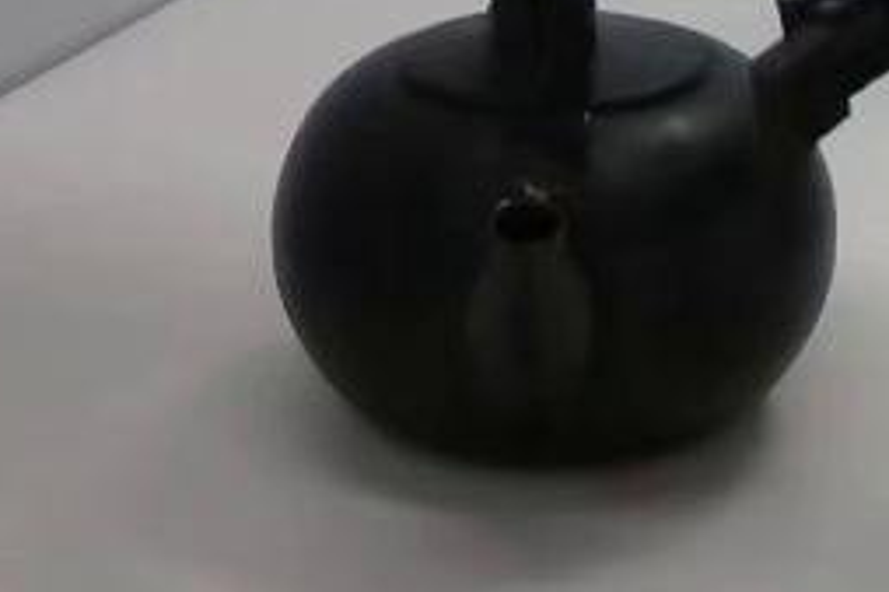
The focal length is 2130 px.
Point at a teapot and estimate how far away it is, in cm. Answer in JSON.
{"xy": [558, 239], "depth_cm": 40.3}
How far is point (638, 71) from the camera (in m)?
0.48
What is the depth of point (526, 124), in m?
0.46
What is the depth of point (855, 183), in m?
0.66
